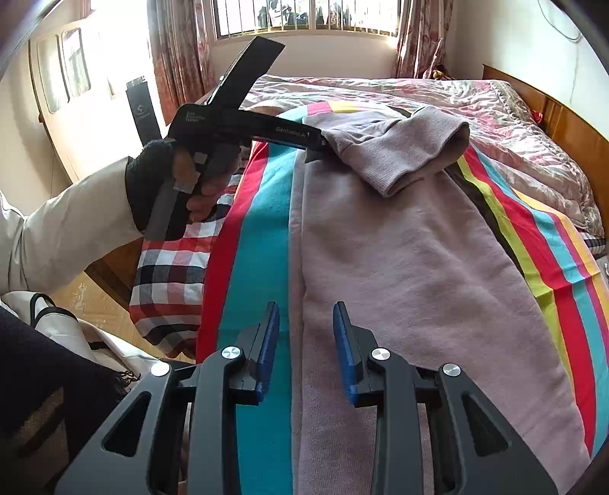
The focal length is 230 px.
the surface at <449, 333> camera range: 4.9 inches
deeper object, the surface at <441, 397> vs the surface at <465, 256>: the surface at <465, 256>
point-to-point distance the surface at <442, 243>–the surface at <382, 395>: 6.0 inches
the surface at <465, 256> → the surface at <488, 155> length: 29.3 inches
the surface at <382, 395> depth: 2.5 inches
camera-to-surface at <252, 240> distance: 8.2 inches
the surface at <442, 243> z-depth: 6.9 inches
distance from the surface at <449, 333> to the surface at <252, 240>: 6.9 inches
